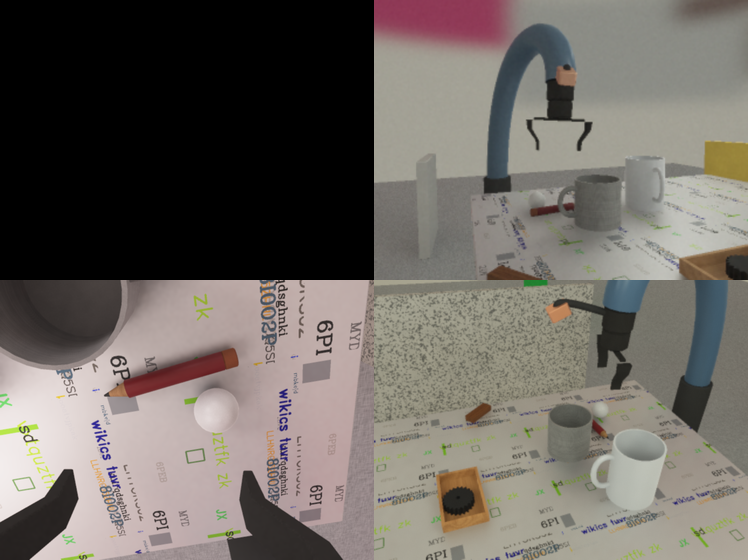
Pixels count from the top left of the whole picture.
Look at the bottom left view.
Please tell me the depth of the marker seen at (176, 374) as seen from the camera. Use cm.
It's about 25.8 centimetres away.

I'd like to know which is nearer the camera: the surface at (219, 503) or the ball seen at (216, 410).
Going with the ball seen at (216, 410).

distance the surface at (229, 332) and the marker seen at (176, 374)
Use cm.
It's about 5.8 centimetres.

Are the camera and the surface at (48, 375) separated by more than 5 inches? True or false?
true

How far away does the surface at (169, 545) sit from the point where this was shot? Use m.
Around 0.373 metres.

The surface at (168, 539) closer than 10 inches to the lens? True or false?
false

